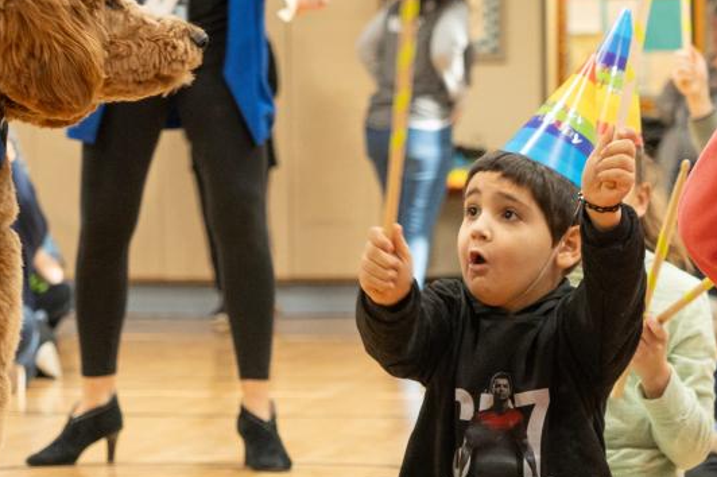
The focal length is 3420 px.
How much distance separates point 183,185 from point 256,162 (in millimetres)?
9462

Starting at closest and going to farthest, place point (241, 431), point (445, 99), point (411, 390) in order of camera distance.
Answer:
point (241, 431), point (411, 390), point (445, 99)

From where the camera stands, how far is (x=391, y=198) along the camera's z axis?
166 inches

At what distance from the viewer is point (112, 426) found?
304 inches

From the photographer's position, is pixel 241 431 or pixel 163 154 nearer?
pixel 241 431

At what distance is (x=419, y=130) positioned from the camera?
47.2 ft

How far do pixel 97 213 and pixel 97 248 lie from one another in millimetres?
84

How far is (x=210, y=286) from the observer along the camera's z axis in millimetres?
17159

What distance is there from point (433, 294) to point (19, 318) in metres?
0.63

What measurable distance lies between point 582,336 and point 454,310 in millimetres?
319

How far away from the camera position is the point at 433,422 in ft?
15.9

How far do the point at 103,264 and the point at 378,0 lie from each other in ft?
31.5

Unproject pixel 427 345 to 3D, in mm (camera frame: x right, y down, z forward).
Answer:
(98, 151, 4822)

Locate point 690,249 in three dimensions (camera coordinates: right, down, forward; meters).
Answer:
(0.43, 0.01, 4.43)

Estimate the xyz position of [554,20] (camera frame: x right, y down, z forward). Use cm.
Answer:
(108, -120, 1894)

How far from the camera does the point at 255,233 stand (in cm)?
755

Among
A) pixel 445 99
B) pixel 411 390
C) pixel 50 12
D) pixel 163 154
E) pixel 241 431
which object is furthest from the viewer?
pixel 163 154

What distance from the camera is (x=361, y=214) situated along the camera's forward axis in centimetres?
1710

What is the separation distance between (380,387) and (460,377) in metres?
6.24

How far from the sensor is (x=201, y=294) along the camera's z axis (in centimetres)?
1735

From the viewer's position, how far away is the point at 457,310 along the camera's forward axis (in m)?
4.93

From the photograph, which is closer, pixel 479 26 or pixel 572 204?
pixel 572 204

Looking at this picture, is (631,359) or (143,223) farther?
(143,223)
